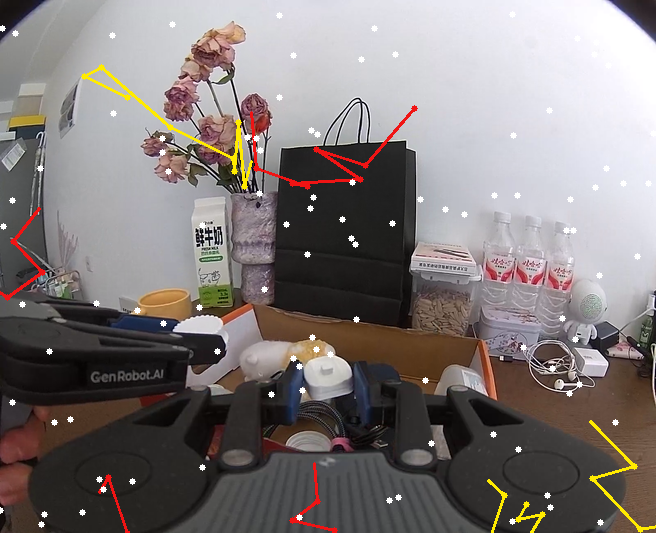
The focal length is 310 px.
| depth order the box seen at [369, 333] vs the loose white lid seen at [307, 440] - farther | box |
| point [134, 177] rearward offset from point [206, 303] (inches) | 11.5 |
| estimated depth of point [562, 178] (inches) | 16.4 |
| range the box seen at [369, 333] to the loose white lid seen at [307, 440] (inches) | 6.7 |
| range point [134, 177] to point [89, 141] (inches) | 24.9 |
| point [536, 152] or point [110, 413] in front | point [110, 413] |
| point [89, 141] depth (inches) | 41.6 |
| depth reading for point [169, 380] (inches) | 4.4 |
